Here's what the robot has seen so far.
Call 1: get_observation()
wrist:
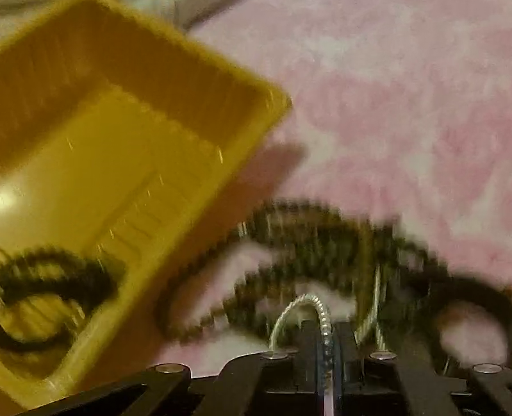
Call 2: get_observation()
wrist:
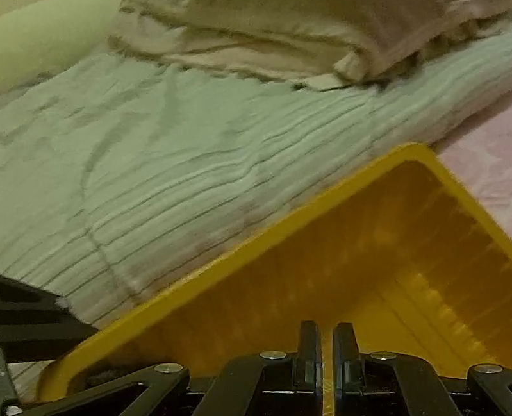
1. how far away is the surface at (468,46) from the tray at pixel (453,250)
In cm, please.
49.9
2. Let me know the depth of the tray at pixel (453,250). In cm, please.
28.8
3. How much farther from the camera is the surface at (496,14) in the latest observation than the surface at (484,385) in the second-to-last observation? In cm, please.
64.6
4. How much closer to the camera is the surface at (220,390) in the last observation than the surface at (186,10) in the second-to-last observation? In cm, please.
60.8
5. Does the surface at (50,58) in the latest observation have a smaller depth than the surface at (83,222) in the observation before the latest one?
no
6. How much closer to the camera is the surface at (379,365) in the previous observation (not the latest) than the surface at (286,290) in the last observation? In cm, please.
19.5
